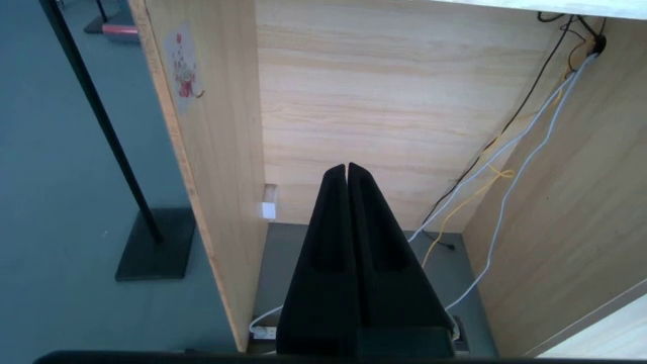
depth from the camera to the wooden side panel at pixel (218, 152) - 20.8 inches
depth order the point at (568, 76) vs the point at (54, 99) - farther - the point at (54, 99)
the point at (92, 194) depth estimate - 48.6 inches
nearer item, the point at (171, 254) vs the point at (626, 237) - the point at (626, 237)
